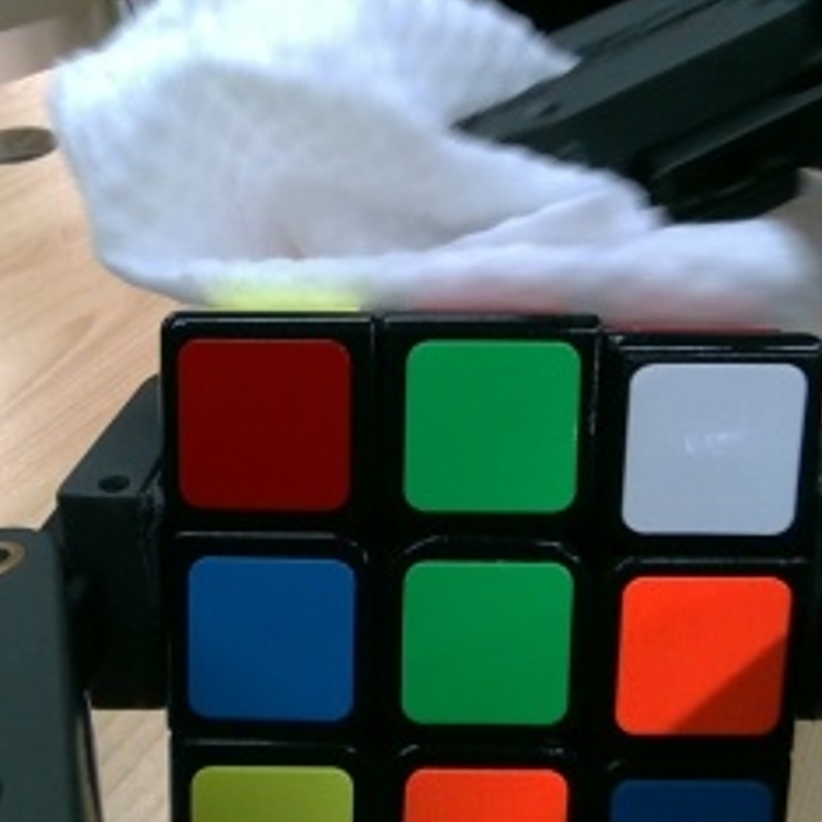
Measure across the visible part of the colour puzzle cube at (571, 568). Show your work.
Actual size ~ 6.2 cm
Endpoints: (166, 568), (806, 568)
Apparent size = 806 - 166 = 640 px
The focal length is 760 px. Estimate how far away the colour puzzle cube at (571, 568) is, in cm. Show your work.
Depth = focal length * actual size / apparent size = 760 * 6.2 / 640 = 7.4 cm
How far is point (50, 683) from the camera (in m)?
0.06
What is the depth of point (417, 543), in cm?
7.4
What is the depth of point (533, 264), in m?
0.07
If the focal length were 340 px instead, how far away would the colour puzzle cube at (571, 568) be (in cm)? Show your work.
Depth = focal length * actual size / apparent size = 340 * 6.2 / 640 = 3.3 cm
